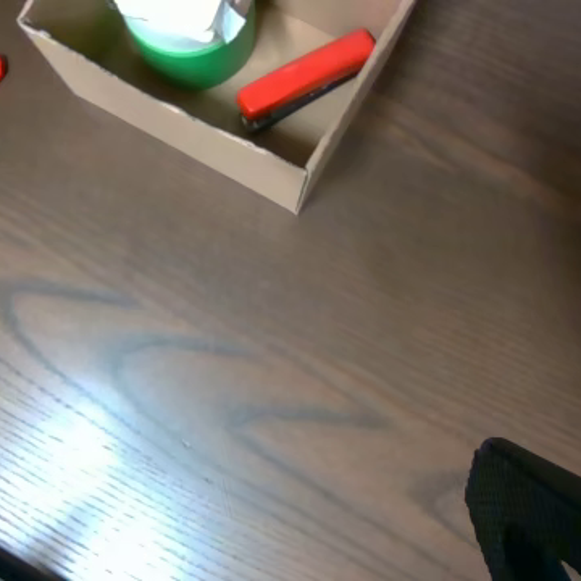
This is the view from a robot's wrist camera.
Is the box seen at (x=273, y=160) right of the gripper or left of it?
From the hand's current position, the box seen at (x=273, y=160) is to the right.

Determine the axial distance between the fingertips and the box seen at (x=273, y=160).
The forward distance from the fingertips along the approach axis to the box seen at (x=273, y=160) is 20.7 cm.

